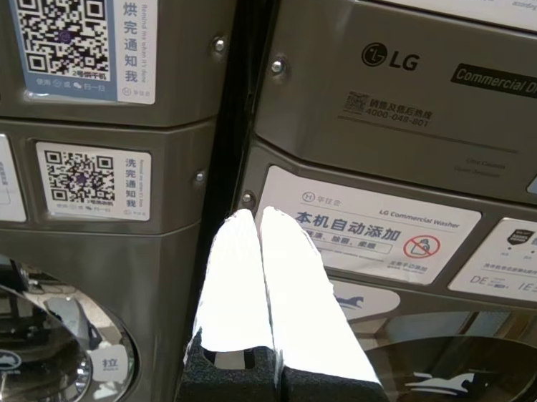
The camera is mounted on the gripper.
**Question:** How wide is the QR sticker at <94, 180>, so I know how far to open the claw? Use inches.
**Answer:** About 4.0 inches.

**Question:** the depth at the QR sticker at <94, 180>? Use inches.
**Answer:** About 17.3 inches.

